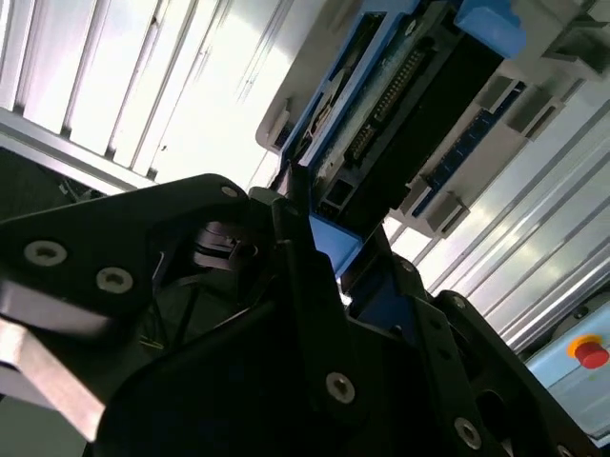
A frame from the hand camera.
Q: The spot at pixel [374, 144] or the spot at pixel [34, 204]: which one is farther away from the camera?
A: spot at pixel [34, 204]
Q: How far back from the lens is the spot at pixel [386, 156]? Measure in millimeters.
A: 117
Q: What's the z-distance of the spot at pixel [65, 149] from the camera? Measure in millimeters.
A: 340
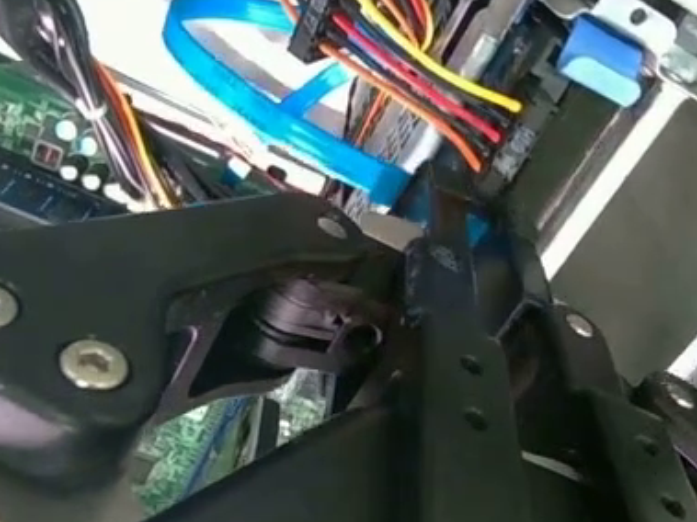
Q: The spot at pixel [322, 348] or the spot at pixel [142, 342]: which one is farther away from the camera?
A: spot at pixel [322, 348]
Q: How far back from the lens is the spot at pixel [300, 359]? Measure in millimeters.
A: 109
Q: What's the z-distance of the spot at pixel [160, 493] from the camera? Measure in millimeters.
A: 411
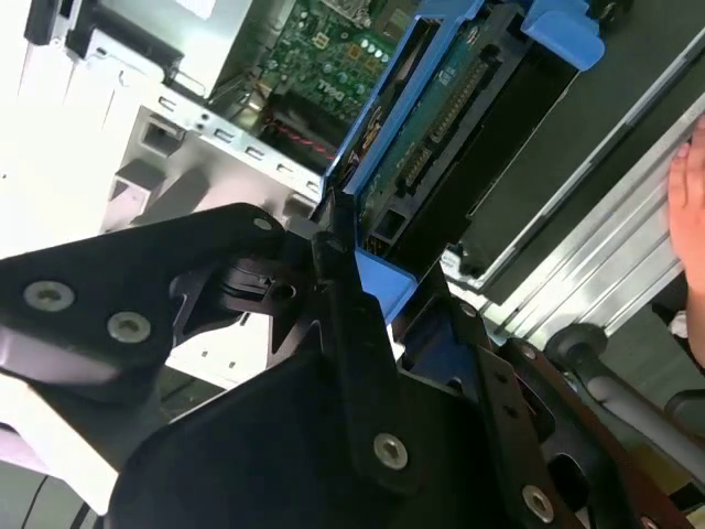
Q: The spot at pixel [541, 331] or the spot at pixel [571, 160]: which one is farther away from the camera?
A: spot at pixel [541, 331]
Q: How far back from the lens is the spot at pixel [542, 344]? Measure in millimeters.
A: 590
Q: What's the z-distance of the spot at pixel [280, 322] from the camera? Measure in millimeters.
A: 109
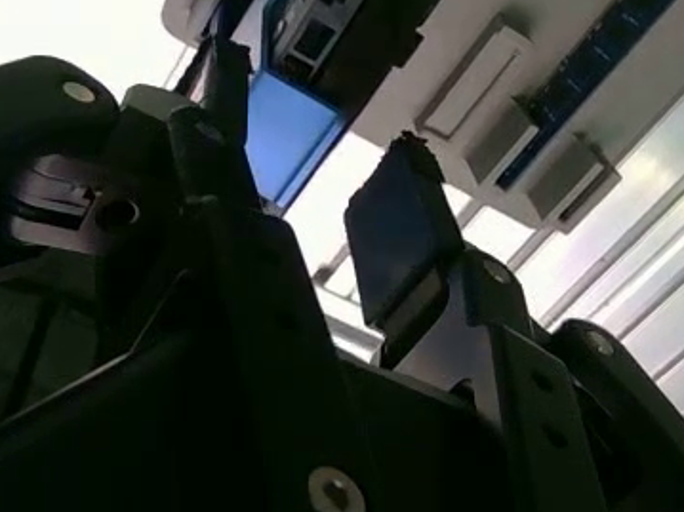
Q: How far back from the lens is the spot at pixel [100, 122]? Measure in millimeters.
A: 100
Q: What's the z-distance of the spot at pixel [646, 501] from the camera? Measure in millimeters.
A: 102
